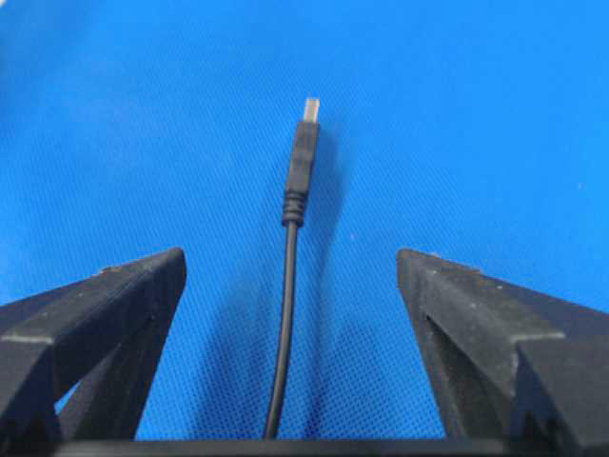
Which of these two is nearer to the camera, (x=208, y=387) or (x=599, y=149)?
(x=208, y=387)

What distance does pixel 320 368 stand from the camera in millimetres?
171

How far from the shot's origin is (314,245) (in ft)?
0.623

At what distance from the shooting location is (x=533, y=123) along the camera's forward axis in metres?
0.215

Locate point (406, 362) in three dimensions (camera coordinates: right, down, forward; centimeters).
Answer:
(3.0, 3.5, 17.2)

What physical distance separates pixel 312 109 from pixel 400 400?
96mm

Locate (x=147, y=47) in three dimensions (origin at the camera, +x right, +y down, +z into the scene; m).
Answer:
(-0.056, -0.070, 0.227)

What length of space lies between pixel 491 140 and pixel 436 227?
1.61 inches

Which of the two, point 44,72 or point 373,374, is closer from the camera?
point 373,374

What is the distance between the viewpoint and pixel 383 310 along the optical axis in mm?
180

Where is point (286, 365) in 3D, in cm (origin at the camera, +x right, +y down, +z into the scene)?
(-0.3, 3.2, 15.7)

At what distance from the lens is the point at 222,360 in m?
0.171

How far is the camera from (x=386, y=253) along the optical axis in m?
0.189

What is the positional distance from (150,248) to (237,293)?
0.031 meters

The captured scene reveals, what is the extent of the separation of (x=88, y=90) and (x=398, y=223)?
11.7 cm

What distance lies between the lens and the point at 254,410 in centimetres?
16.4

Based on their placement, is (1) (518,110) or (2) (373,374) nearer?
(2) (373,374)

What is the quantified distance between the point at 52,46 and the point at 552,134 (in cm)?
18.1

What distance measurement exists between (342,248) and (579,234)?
75 mm

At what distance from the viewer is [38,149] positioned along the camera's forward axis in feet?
0.671

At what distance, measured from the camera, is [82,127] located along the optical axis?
210 mm
